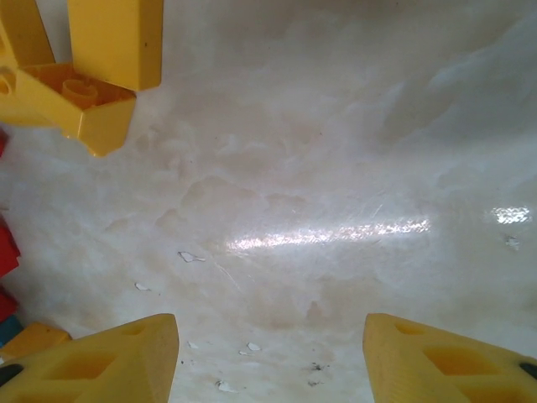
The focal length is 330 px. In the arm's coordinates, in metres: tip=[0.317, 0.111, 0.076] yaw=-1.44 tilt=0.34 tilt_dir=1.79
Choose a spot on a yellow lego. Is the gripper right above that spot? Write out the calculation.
Yellow lego: pixel (116, 34)
Where the gripper would land: (319, 218)
Offset right in the image ≈ -0.078 m
Offset up in the image ≈ 0.075 m
Image right, in the arm's axes = (cos(yaw), sin(yaw)) = (cos(-1.44), sin(-1.44)) = (0.130, -0.991)
Image up, in the arm's axes = (-sin(yaw), cos(yaw)) = (0.991, 0.130)
Move = offset right × image right + offset up × image up = -0.078 × (0.130, -0.991) + 0.075 × (0.991, 0.130) = (0.064, 0.087) m
Target = tip + move = (0.317, 0.111) + (0.064, 0.087) = (0.381, 0.198) m
Distance to move = √(0.064² + 0.087²) = 0.108 m
Lined up (within 0.02 m)? 0.108 ≥ 0.02, so no
